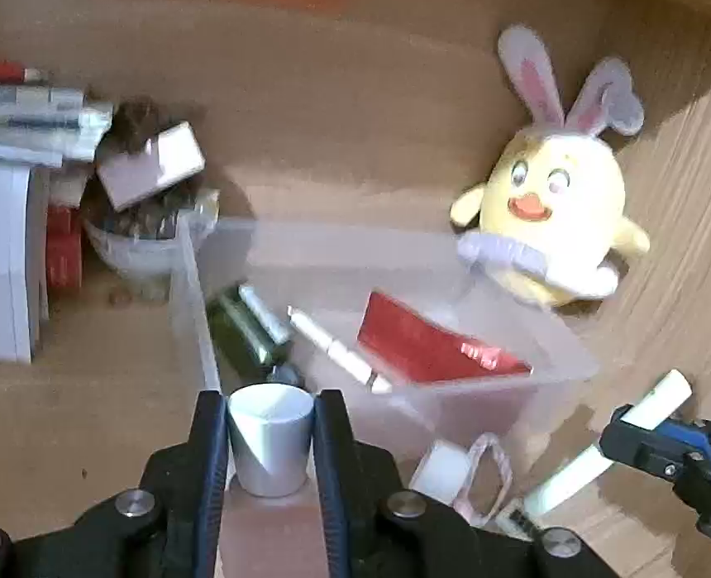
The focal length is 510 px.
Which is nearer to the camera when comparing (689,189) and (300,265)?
(300,265)

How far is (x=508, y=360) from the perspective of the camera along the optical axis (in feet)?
1.073

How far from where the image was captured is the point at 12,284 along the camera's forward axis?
0.774 feet

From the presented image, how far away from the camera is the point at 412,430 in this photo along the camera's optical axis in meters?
0.280

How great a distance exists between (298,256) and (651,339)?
384mm

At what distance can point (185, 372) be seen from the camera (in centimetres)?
30.1

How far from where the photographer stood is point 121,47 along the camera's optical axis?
0.329m

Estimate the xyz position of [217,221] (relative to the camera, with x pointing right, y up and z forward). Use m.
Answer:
(-0.091, 0.046, 0.329)

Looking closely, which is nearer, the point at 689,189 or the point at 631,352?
the point at 689,189

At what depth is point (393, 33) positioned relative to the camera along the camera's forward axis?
0.418m

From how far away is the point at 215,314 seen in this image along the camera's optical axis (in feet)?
0.985

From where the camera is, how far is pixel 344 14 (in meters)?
0.389

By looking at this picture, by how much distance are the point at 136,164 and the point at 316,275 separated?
0.156m

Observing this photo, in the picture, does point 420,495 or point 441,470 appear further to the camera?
point 441,470

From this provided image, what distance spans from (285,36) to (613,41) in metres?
0.380

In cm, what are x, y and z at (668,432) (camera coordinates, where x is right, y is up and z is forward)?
(15.4, -6.8, 20.6)

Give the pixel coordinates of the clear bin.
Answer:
(562,372)

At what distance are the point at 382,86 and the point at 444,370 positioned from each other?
0.269 meters
